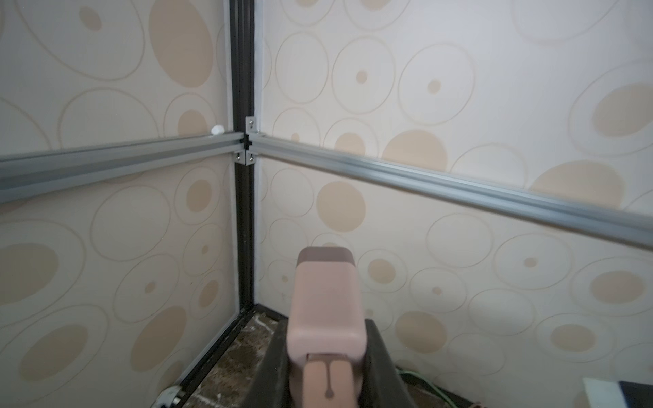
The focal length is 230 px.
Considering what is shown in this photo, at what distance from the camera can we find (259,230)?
567 millimetres

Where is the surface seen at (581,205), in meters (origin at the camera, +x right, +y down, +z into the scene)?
(0.356, 0.002, 0.314)

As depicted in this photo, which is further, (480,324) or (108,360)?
(480,324)

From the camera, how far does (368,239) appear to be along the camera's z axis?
0.47 m

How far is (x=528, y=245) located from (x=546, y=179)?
106mm

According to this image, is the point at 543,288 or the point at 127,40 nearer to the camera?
the point at 127,40

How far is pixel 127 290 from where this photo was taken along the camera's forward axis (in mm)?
336

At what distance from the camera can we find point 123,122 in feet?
0.91

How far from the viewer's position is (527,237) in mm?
368

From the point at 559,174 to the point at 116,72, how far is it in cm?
58.6

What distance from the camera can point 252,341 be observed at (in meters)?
0.53

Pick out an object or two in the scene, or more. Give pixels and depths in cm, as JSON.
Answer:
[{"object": "pink plug", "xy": [327, 303], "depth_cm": 7.8}]

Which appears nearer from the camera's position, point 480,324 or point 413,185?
point 413,185

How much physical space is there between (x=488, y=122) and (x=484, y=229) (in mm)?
164

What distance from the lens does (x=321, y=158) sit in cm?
41.9

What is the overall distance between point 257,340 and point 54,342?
0.34m

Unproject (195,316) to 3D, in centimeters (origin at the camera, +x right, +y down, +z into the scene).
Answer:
(-27.4, 22.4, 48.9)

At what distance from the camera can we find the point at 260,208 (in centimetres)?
54.2
